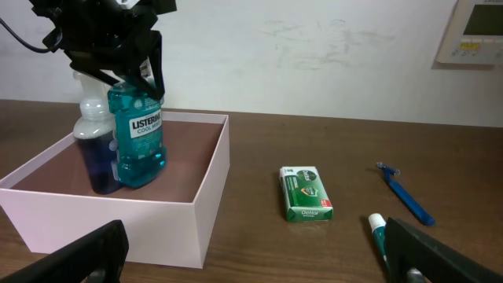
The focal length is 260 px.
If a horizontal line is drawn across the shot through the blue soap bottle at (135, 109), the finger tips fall below it.
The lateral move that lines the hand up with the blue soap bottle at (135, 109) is 134 millimetres to the left.
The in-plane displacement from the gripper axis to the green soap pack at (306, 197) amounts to 72 millimetres to the right and 129 millimetres down.
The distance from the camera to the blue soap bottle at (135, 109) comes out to 296 millimetres.
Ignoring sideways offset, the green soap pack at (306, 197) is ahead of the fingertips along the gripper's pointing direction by 193 millimetres.
